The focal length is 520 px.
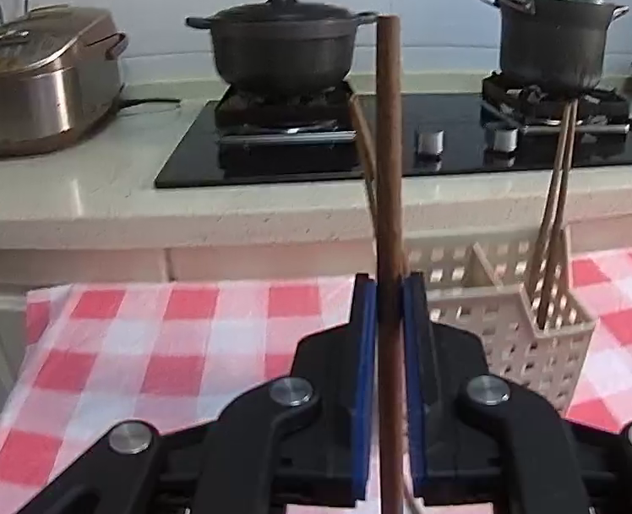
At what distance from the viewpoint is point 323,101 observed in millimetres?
731

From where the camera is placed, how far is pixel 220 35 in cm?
69.4

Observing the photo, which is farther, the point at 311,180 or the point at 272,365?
the point at 311,180

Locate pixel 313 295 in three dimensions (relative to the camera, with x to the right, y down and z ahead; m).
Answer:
(-0.003, 0.042, 0.567)

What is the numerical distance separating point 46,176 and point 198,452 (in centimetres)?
68.5

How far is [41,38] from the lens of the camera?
26.23 inches

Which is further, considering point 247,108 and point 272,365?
point 247,108

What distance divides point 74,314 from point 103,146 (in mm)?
331

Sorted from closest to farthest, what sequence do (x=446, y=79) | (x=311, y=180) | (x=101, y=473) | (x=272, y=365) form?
(x=101, y=473)
(x=272, y=365)
(x=311, y=180)
(x=446, y=79)

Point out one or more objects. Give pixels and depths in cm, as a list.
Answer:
- upright chopstick [390, 199]: 12.0 cm
- checked bench [190, 368]: 46.7 cm

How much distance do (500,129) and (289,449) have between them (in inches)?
25.20

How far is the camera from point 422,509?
1.059 feet

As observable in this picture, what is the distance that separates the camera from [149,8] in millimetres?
959

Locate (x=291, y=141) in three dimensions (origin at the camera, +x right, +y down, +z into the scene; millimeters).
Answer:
(-35, -161, 721)

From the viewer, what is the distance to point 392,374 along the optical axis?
12.6 centimetres

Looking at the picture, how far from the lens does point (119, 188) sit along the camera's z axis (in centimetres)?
60.8

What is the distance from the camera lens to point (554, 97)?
2.415 ft

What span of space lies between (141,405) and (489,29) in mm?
1000
